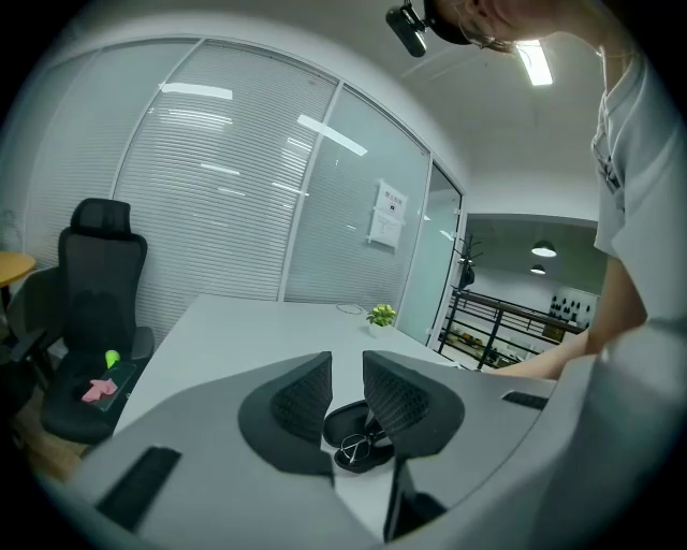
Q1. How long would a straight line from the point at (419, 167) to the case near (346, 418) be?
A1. roughly 177.8 cm

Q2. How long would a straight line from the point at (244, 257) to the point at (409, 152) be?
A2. roughly 154.6 cm

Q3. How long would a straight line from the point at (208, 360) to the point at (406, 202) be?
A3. roughly 152.6 cm

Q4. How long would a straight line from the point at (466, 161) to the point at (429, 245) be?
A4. roughly 156.2 cm

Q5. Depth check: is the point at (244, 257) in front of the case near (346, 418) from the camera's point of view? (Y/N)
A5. N

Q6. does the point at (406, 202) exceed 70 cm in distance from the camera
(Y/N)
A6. Y

